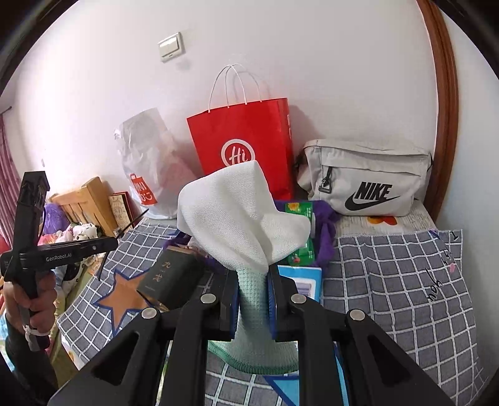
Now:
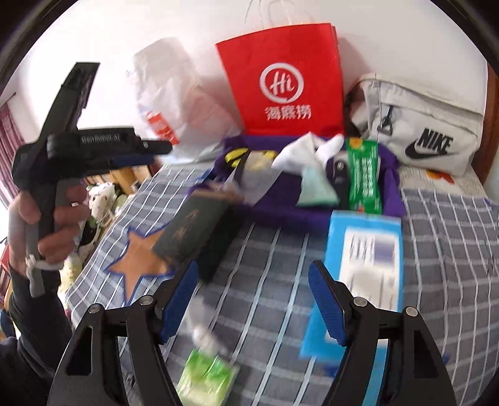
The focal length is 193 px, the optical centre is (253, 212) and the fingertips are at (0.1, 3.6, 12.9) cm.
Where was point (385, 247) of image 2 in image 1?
[302, 289]
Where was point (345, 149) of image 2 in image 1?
[285, 211]
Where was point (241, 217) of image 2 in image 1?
[204, 266]
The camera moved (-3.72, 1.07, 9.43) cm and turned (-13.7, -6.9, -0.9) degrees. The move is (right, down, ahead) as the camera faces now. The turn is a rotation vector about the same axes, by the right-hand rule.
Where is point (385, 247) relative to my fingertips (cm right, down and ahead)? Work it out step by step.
Same point in image 1: (302, 289)
Lens distortion: too large to triangulate
Estimated depth ≈ 16.2 cm
Right of the camera ≈ 13.6 cm
Down from the camera ≈ 3.6 cm
From the fingertips = (right, down, depth) − fingertips = (13.6, 3.6, 16.2) − (0.1, 3.6, 12.9) = (13.5, 0.0, 3.3) cm
Between the fingers? no
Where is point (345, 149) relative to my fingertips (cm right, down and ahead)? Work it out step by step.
Same point in image 1: (285, 211)
Lens distortion: too large to triangulate
Estimated depth ≈ 27.5 cm
Right of the camera ≈ 15.0 cm
Down from the camera ≈ -10.3 cm
From the fingertips = (right, down, depth) − fingertips = (15.0, -10.3, 27.5) − (0.1, 3.6, 12.9) = (14.9, -13.9, 14.6) cm
Between the fingers? no
